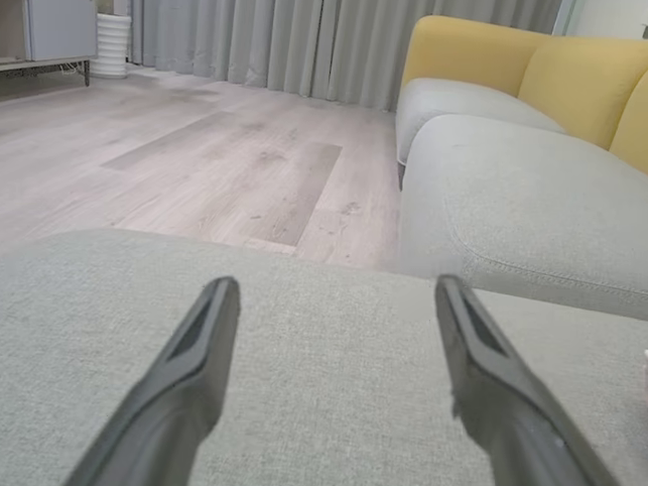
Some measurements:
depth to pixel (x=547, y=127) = 65.0 in.
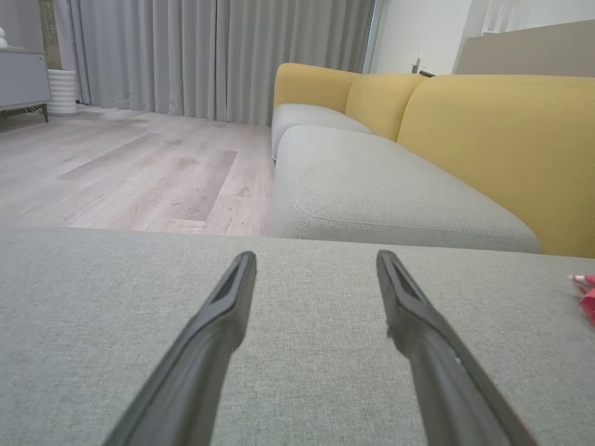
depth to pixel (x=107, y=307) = 9.0 in.
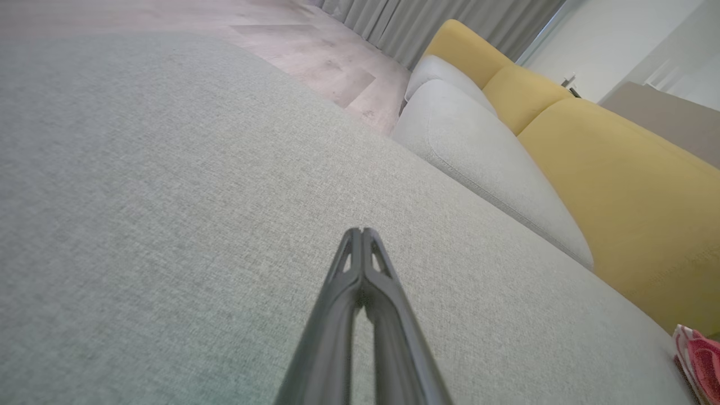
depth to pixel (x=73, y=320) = 3.9 in.
